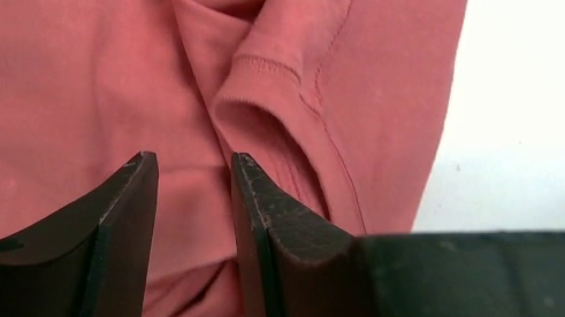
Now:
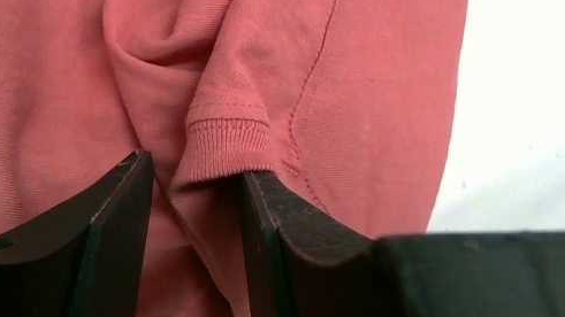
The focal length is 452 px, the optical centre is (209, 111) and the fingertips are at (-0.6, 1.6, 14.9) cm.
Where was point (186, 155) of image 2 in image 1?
[231, 81]
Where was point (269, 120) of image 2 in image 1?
[301, 68]
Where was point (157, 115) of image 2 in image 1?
[210, 50]
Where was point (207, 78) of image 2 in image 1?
[256, 25]
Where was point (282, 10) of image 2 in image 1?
out of view
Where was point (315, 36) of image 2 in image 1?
[344, 6]
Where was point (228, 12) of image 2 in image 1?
out of view
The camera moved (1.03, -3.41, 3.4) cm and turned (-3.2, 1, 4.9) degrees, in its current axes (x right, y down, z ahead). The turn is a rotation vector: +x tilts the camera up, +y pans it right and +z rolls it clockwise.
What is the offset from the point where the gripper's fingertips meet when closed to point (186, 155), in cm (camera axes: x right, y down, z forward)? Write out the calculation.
Same point in image 1: (231, 81)
Lens distortion: small
Without the rotation = (231, 81) rotated by (3.2, -1, -4.9) degrees = (219, 54)
Parallax in y = 54 - 155 = -101 px
Pixels from centre = 54 - 111 = -57 px
Depth = (focal length * move down - pixels from centre * move ahead) / parallax = (452 * (-3.41) - (-57) * 3.4) / (-101) = (-1541.32 - (-193.8)) / (-101) = -1347.52 / (-101) = 13.3 cm
Right of the camera = (x - centre x) * depth / focal length = (186 - 209) * 13.3 / 452 = -0.7 cm
Down from the camera = (y - centre y) * depth / focal length = (155 - 111) * 13.3 / 452 = 1.3 cm
From the fingertips = (right, down, depth) - fingertips = (-0.7, 1.3, 13.3) - (-0.6, 1.6, 14.9) = (-0.1, -0.3, -1.6) cm
Is that point where the fingertips would close? maybe
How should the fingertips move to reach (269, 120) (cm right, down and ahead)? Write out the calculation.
Same point in image 1: (301, 68)
Lens distortion: small
Without the rotation = (301, 68) rotated by (3.2, -1, -4.9) degrees = (288, 35)
Parallax in y = 35 - 120 = -85 px
Pixels from centre = 35 - 111 = -76 px
Depth = (focal length * move down - pixels from centre * move ahead) / parallax = (452 * (-3.41) - (-76) * 3.4) / (-85) = (-1541.32 - (-258.4)) / (-85) = -1282.92 / (-85) = 15.1 cm
Right of the camera = (x - centre x) * depth / focal length = (269 - 209) * 15.1 / 452 = 2.0 cm
Down from the camera = (y - centre y) * depth / focal length = (120 - 111) * 15.1 / 452 = 0.3 cm
From the fingertips = (right, down, depth) - fingertips = (2.0, 0.3, 15.1) - (-0.6, 1.6, 14.9) = (2.6, -1.3, 0.2) cm
Is that point where the fingertips would close? maybe
